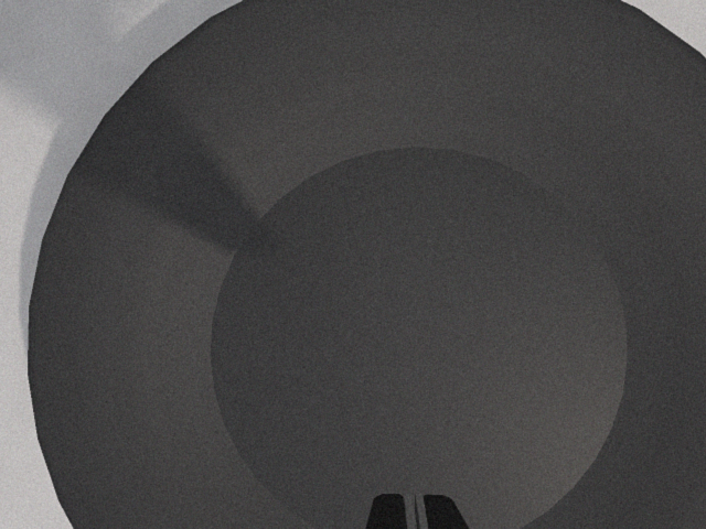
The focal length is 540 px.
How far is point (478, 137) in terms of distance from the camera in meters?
0.185

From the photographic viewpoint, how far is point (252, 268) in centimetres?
19.5

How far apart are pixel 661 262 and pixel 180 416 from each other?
7.04 inches

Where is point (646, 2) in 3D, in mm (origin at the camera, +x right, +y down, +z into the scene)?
(101, -90, 184)

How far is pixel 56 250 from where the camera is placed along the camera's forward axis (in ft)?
0.585

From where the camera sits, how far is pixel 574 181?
18.5 cm

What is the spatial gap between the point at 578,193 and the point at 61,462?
20.0cm

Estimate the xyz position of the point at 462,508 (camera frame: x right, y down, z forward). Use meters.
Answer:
(0.041, 0.091, 0.200)

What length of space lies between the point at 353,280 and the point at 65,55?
0.433 feet

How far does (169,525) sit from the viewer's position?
0.194m

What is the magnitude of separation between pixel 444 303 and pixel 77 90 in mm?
153

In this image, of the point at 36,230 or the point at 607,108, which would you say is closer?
the point at 607,108

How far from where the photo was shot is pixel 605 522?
193mm

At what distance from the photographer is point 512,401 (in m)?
0.195

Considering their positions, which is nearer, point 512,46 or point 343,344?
point 512,46

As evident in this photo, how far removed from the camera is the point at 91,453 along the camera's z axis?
0.188 metres
